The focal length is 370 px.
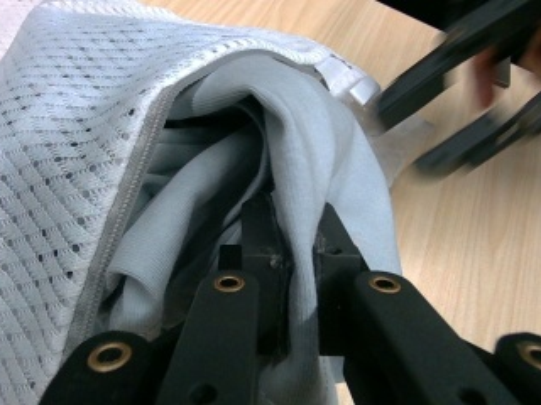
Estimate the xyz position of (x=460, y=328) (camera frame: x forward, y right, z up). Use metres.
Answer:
(0.194, 0.098, -0.065)

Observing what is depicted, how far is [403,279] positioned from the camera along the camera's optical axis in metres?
0.074

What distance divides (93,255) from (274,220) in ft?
0.149

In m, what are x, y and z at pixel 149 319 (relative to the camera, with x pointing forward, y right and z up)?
(0.088, -0.030, -0.029)

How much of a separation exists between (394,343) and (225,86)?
0.070 metres

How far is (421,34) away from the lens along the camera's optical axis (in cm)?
31.3

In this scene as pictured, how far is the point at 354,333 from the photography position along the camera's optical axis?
0.233ft

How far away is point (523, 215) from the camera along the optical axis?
0.241 metres

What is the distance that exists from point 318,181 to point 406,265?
0.136 meters

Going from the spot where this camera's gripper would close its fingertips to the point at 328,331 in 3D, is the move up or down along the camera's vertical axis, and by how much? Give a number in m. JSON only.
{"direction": "down", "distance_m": 0.020}

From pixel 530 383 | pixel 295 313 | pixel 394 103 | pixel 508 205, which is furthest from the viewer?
pixel 508 205

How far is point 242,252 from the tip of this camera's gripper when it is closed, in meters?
0.038

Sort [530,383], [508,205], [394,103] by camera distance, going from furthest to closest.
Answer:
[508,205] > [394,103] > [530,383]

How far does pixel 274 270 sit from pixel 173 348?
2.5 centimetres

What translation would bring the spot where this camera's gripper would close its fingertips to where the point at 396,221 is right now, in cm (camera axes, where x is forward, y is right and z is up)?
(10.3, 6.9, -0.4)

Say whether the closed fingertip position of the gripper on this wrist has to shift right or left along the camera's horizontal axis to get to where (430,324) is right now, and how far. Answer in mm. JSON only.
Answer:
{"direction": "right", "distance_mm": 22}

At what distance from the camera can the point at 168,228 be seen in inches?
3.49

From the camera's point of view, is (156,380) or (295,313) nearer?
(156,380)

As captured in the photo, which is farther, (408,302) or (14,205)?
(14,205)

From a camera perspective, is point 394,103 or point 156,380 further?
point 394,103

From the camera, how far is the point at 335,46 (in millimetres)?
284

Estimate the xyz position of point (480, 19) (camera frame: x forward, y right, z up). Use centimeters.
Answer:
(17.4, 9.7, 8.5)

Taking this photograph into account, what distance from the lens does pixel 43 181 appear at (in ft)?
0.311

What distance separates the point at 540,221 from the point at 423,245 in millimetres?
90

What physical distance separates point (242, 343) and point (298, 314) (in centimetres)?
2.5

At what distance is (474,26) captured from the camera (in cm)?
17.3

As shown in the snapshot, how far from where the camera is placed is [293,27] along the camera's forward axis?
0.932ft
